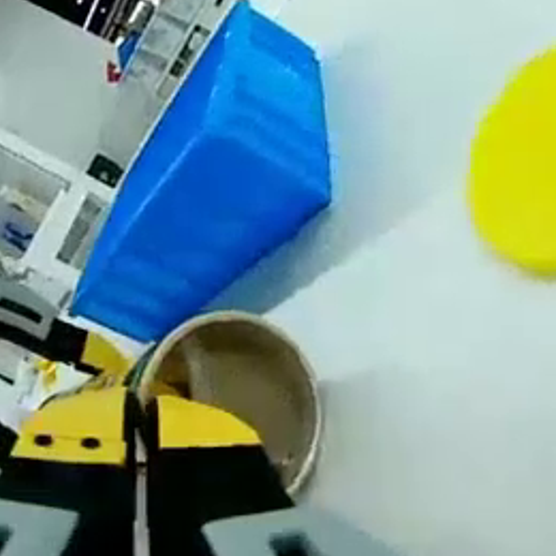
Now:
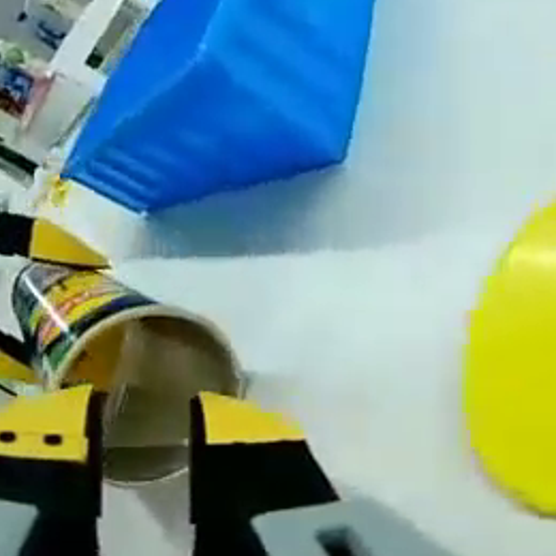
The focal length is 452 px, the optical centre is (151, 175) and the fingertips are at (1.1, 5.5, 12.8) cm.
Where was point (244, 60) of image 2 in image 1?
[239, 131]
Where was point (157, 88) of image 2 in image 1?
[166, 174]
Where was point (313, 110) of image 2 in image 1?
[301, 167]
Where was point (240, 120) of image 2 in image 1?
[245, 189]
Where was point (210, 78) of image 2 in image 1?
[213, 150]
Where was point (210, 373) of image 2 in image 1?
[272, 377]
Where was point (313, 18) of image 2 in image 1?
[283, 106]
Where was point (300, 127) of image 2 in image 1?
[293, 175]
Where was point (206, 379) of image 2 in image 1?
[268, 383]
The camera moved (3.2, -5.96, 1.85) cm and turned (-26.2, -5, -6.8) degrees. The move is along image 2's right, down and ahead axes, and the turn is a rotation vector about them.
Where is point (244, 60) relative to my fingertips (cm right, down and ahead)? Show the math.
Same point in image 1: (239, 131)
Lens distortion: small
Without the rotation = (239, 131) rotated by (26.2, 5, 6.8) degrees = (319, -92)
Parallax in y = -92 - 60 = -152 px
Pixels from centre = -92 - 175 = -267 px
Depth = (focal length * move down - pixels from centre * move ahead) / parallax = (452 * (-5.96) - (-267) * 1.85) / (-152) = (-2693.92 - (-493.95)) / (-152) = -2199.97 / (-152) = 14.5 cm
Right of the camera ~ 3.1 cm
Down from the camera ~ -3.8 cm
Offset = (right, down, depth) - fingertips = (3.1, -3.8, 14.5) - (1.1, 5.5, 12.8) = (2.0, -9.3, 1.7) cm
Between the fingers? no
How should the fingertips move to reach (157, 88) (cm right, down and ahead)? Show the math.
Same point in image 1: (166, 174)
Lens distortion: small
Without the rotation = (166, 174) rotated by (26.2, 5, 6.8) degrees = (224, -44)
Parallax in y = -44 - 88 = -132 px
Pixels from centre = -44 - 175 = -219 px
Depth = (focal length * move down - pixels from centre * move ahead) / parallax = (452 * (-5.96) - (-219) * 1.85) / (-132) = (-2693.92 - (-405.15)) / (-132) = -2288.77 / (-132) = 17.3 cm
Right of the camera = (x - centre x) * depth / focal length = (157 - 151) * 17.3 / 452 = 0.2 cm
Down from the camera = (y - centre y) * depth / focal length = (88 - 175) * 17.3 / 452 = -3.3 cm
Offset = (right, down, depth) - fingertips = (0.2, -3.3, 17.3) - (1.1, 5.5, 12.8) = (-0.9, -8.8, 4.5) cm
Between the fingers? no
